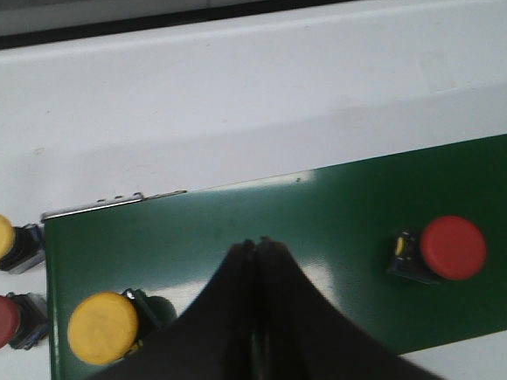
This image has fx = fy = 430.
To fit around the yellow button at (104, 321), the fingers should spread 3.9 centimeters.
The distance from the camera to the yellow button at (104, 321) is 25.0 centimeters.
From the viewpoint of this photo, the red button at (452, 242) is 26.9 centimeters away.
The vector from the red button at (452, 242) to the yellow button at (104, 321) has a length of 21.5 centimeters.
